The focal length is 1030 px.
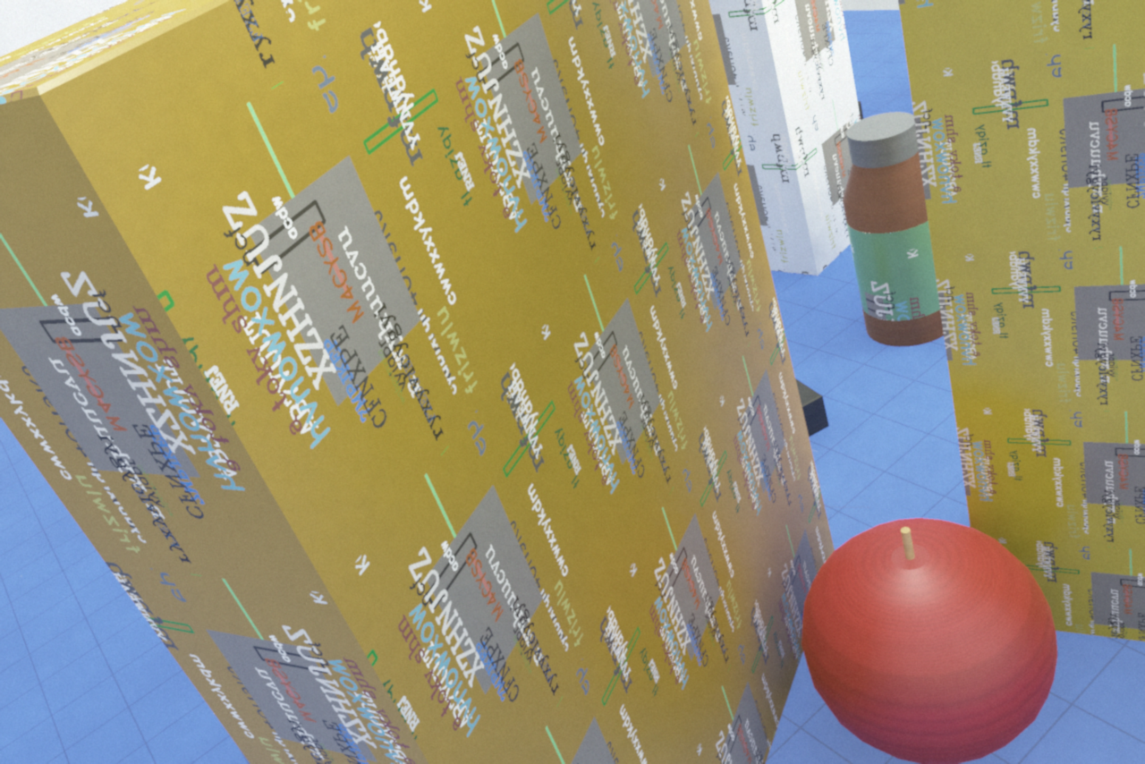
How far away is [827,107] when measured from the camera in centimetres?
55.4

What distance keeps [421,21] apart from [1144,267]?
0.186 m

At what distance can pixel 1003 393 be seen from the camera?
0.956 ft

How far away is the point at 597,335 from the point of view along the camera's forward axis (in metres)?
0.232

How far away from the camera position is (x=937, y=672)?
0.273 m

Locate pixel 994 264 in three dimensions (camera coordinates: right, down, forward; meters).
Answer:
(0.111, -0.031, 0.270)

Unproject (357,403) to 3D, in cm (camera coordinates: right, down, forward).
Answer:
(-3.4, 0.4, 16.4)

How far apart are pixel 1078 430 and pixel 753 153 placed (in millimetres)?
303

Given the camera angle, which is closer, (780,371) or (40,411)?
(40,411)

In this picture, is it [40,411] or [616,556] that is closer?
[40,411]

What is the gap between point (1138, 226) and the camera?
0.248 meters

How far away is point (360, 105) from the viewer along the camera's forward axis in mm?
165

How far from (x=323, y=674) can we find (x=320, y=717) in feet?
0.053

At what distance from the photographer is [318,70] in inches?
6.18

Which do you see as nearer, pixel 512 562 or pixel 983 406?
pixel 512 562

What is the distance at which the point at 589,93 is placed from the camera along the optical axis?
229 millimetres

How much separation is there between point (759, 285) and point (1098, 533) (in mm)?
124

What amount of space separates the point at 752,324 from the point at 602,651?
12.4cm

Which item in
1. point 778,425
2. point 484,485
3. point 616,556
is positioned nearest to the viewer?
point 484,485

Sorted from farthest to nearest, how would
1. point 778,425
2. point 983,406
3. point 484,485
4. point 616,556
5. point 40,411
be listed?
point 778,425
point 983,406
point 616,556
point 484,485
point 40,411

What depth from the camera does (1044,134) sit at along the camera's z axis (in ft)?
0.804

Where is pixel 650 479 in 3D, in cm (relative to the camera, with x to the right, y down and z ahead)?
(1.9, 2.4, 25.6)
